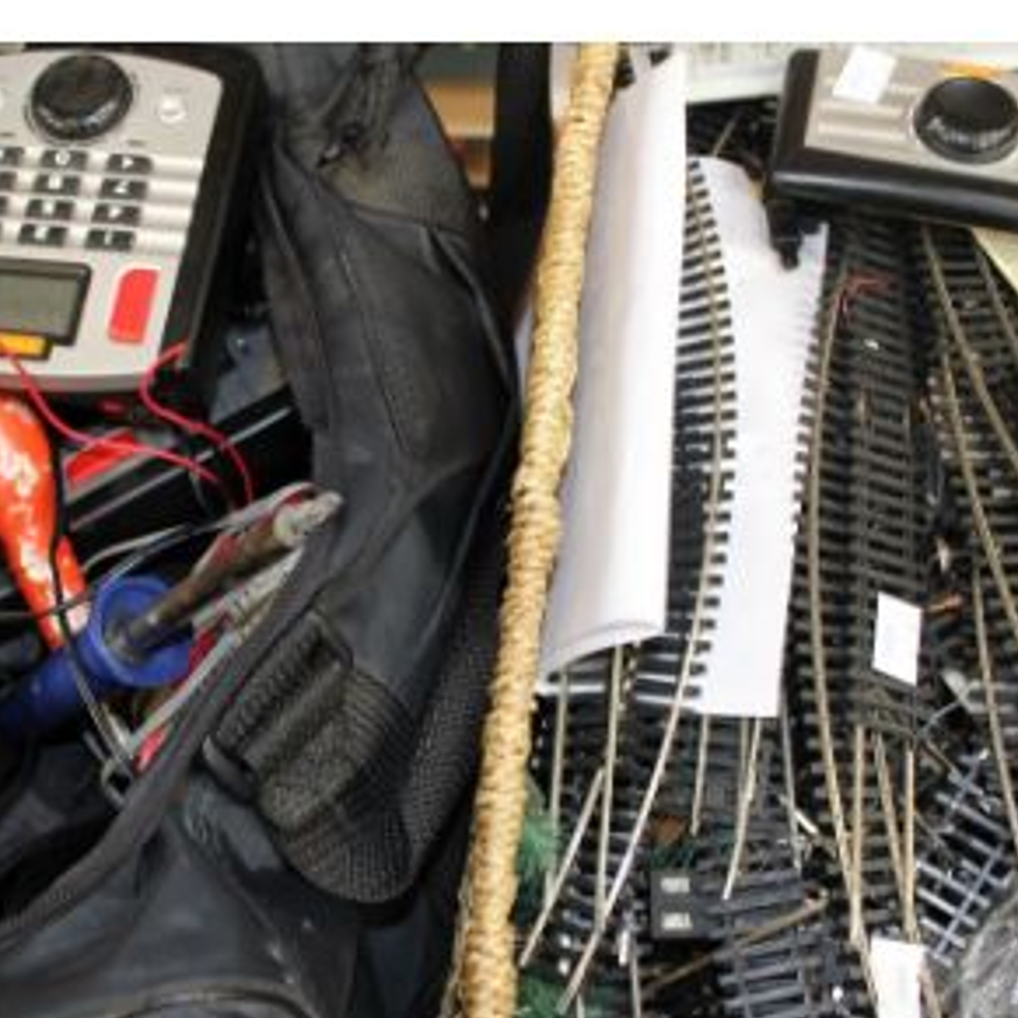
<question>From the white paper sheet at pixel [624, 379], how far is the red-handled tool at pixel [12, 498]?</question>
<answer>Somewhere around 26 cm.</answer>
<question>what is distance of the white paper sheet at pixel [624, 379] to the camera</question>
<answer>106 cm from the camera.</answer>
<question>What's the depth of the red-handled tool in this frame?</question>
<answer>109 cm from the camera.</answer>
